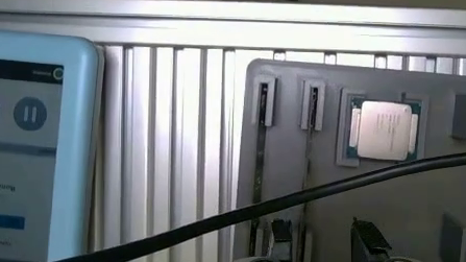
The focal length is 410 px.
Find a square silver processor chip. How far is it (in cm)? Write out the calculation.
Pixel: (383, 134)
Edges: (351, 128), (416, 133)
Size in pixels = √((416 - 351)² + (133 - 128)²) = 65 px
Physical size ≈ 4.8 cm
Depth = focal length × physical size / size in pixels = 410 × 4.8 / 65 = 30.3 cm
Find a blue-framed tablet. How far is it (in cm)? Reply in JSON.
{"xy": [30, 87], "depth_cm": 28.8}
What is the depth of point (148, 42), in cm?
32.2
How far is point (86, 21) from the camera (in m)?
0.325
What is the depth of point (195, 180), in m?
0.326
